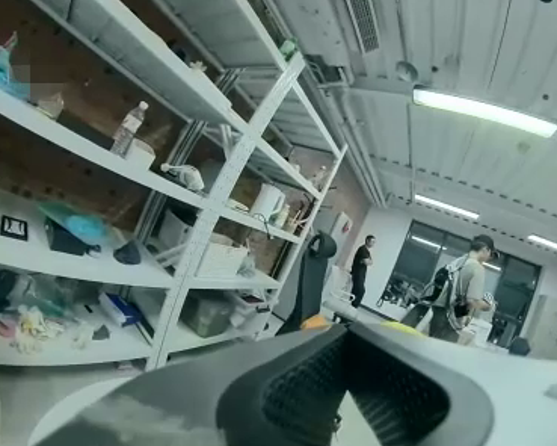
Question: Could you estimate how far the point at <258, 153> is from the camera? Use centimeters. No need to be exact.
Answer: 149 cm from the camera.

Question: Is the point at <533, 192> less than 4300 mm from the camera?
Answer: Yes.

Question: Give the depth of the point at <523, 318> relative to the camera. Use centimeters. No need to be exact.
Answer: The point at <523, 318> sits about 284 cm away.

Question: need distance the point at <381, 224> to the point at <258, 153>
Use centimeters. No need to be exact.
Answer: ~408 cm

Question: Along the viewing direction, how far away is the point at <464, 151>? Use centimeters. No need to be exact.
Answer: About 210 cm.

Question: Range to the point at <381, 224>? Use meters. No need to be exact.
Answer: It's about 4.74 m away.

